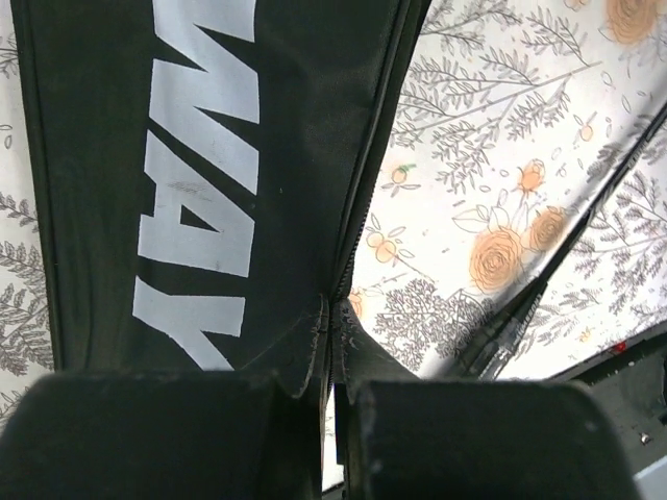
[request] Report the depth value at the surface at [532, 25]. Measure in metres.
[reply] Looks like 0.221 meters.
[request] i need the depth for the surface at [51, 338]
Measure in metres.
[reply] That's 0.182 meters.
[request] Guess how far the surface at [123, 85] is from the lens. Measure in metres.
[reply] Around 0.163 meters.
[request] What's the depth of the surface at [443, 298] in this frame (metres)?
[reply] It's about 0.248 meters away.
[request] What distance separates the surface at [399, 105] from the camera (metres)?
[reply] Approximately 0.208 meters.
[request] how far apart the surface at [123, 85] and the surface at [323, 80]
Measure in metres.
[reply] Approximately 0.084 meters.
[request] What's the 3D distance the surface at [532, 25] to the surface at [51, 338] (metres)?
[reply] Roughly 0.291 meters in a straight line.
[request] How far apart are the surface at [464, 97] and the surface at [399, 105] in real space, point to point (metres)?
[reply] About 0.039 meters.
